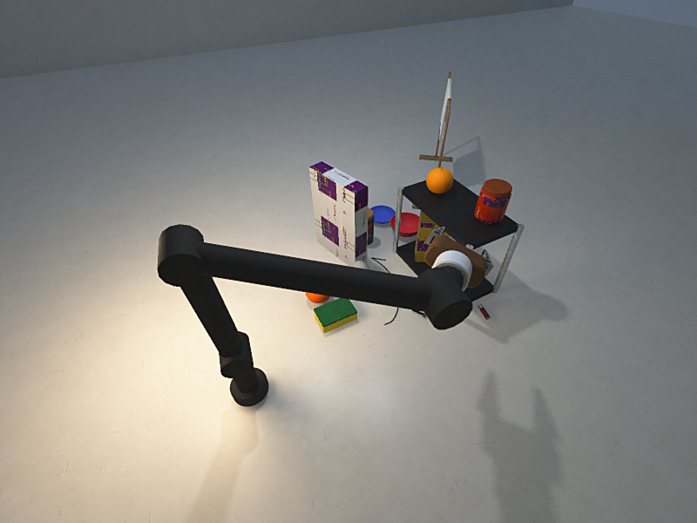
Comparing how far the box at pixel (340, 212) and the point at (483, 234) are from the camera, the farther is the box at pixel (340, 212).
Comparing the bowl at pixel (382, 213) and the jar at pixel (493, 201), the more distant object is the bowl.
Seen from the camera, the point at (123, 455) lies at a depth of 80 cm.
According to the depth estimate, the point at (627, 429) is 82 cm from the camera.
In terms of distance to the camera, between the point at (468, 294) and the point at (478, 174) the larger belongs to the point at (478, 174).
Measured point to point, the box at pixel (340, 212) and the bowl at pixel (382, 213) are 37 cm apart.
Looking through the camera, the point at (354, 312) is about 103 cm away.
